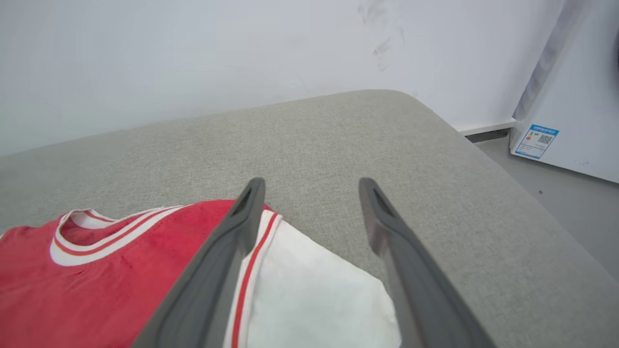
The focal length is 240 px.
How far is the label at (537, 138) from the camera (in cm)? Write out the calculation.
Physical size ≈ 10.3 cm
Edge pixels: (527, 156), (545, 127)
Size in pixels = sqrt((545 - 527)^2 + (156 - 127)^2) = 34 px
Distance from the camera = focal length * physical size / size in pixels = 240 * 10.3 / 34 = 72.7 cm
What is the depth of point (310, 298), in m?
0.18
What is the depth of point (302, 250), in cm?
20.3
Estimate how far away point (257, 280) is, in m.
0.19
